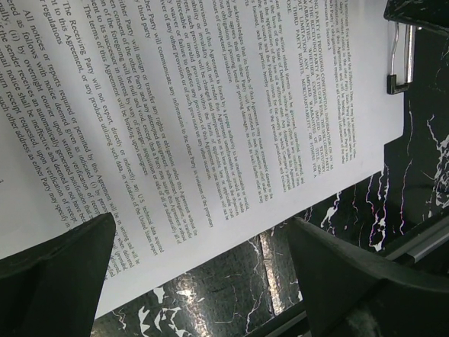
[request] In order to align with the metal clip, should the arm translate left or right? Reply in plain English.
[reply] Horizontally, the metal clip is offset from the gripper to the right.
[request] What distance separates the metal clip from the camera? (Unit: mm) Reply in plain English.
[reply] The z-distance from the camera to the metal clip is 245mm.
